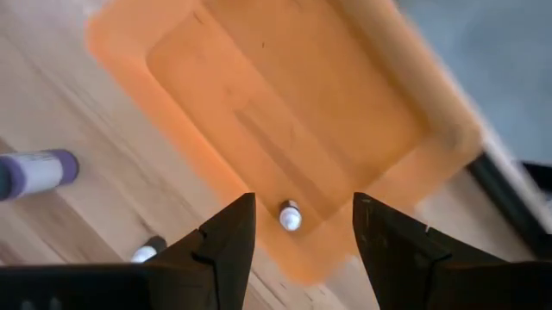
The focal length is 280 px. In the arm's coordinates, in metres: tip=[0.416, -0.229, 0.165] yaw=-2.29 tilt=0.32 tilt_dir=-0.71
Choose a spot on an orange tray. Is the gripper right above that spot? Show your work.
Orange tray: at (296, 90)
Where the gripper would land: (290, 168)
Gap right in the image: about 0.004 m
Gap up in the image: about 0.074 m
Image right, in the arm's axes = (cos(yaw), sin(yaw)) = (cos(-2.29), sin(-2.29)) = (-0.659, -0.752)
Image up, in the arm's axes = (-sin(yaw), cos(yaw)) = (0.752, -0.659)
Move = gap right * image right + gap up * image up = 0.004 * (-0.659, -0.752) + 0.074 * (0.752, -0.659) = (0.053, -0.052) m
New position = tip + move = (0.416, -0.229) + (0.053, -0.052) = (0.469, -0.281) m
Length of the move = sqrt(0.053^2 + (-0.052)^2) = 0.074 m
Lined up (within 0.02 m)? 0.074 >= 0.02, so no
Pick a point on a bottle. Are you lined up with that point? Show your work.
Bottle: at (40, 170)
Where the gripper would land: (290, 168)
Gap right in the image: about -0.202 m
Gap up in the image: about 0.001 m
Image right, in the arm's axes = (cos(yaw), sin(yaw)) = (cos(-2.29), sin(-2.29)) = (-0.659, -0.752)
Image up, in the arm's axes = (-sin(yaw), cos(yaw)) = (0.752, -0.659)
Move = gap right * image right + gap up * image up = -0.202 * (-0.659, -0.752) + 0.001 * (0.752, -0.659) = (0.134, 0.151) m
New position = tip + move = (0.416, -0.229) + (0.134, 0.151) = (0.550, -0.078) m
Length of the move = sqrt(0.134^2 + 0.151^2) = 0.202 m
Lined up (within 0.02 m)? 0.202 >= 0.02, so no
